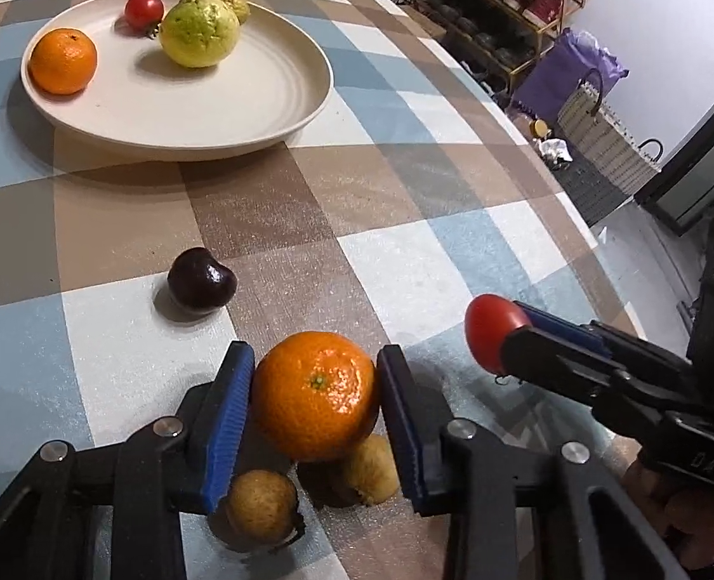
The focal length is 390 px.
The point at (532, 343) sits 134 mm from the camera.
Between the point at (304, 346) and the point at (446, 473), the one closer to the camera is the point at (446, 473).
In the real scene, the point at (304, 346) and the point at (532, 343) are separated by 83 mm, point to point.
